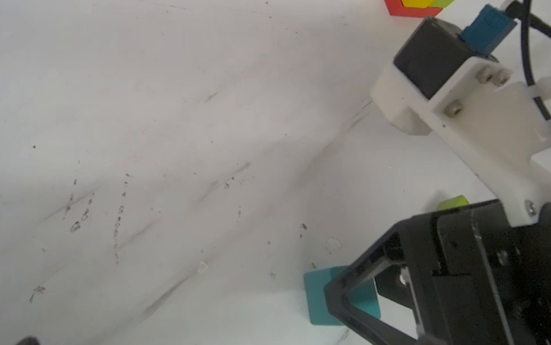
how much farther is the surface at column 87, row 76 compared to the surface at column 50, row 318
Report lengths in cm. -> 4.4
